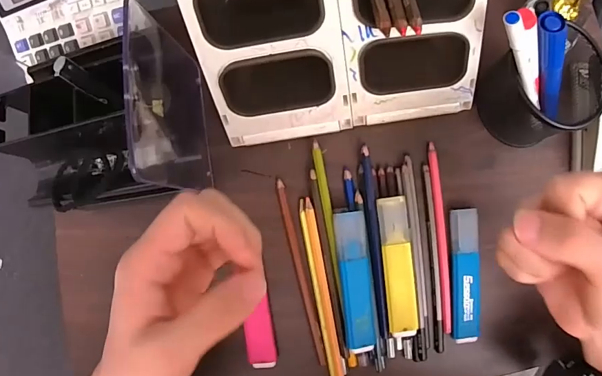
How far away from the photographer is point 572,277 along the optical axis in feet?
0.63

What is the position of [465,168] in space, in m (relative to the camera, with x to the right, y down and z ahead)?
(0.147, -0.015, 0.360)

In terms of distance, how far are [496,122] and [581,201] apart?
18.9cm

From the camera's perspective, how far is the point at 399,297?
336 mm

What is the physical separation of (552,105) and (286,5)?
232 millimetres

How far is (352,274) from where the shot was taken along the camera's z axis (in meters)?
0.34

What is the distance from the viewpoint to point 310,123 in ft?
1.14

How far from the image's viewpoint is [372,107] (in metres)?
0.34

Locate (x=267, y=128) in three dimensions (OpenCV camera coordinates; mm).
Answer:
(-28, -49, 349)

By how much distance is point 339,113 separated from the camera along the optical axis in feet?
1.12

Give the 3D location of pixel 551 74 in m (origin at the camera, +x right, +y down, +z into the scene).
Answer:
(0.189, -0.081, 0.272)

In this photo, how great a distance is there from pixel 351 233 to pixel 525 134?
0.609 ft

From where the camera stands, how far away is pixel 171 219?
203 mm

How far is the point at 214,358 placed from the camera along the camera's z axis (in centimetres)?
36.6

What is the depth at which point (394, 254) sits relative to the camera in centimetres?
34.0
